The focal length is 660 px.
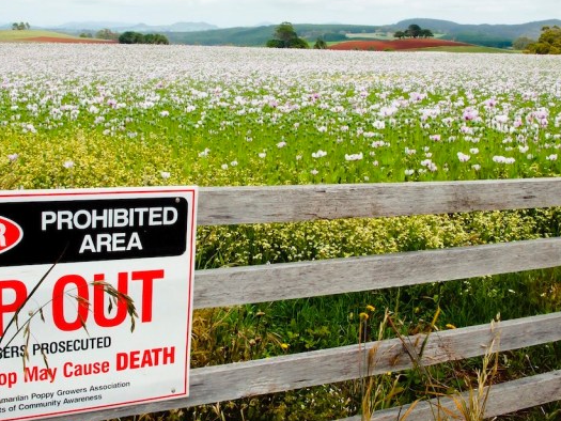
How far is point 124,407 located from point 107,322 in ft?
1.16

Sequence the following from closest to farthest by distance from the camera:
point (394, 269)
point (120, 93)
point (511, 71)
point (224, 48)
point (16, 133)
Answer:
point (394, 269) → point (16, 133) → point (120, 93) → point (511, 71) → point (224, 48)

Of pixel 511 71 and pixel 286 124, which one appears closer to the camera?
pixel 286 124

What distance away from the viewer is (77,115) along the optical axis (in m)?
11.2

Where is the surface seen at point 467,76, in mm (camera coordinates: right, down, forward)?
(6131, -4415, 21803)

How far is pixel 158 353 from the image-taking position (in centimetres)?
246

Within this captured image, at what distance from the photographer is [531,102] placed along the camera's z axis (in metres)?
15.1

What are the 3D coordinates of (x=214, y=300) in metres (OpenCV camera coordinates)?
(-0.26, 0.34, 2.55)

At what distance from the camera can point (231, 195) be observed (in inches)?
97.3

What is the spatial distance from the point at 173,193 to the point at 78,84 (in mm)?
14212

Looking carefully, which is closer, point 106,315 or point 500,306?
point 106,315

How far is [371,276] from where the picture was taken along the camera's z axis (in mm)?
2874

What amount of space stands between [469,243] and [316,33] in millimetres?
76477

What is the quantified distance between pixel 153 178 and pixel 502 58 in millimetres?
38666

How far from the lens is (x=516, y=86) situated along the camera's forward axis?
18.6 metres

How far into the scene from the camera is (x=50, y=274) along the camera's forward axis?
7.33 ft

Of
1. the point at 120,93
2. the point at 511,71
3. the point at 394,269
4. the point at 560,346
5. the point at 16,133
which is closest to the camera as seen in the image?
the point at 394,269

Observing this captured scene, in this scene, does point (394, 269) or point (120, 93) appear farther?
point (120, 93)

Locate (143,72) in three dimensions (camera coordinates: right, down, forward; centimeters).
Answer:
(-421, -426, 2012)

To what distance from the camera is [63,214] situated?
2.20m

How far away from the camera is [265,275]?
8.60 feet

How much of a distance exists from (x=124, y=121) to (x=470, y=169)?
555 cm

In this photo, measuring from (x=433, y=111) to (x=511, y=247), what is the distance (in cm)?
867
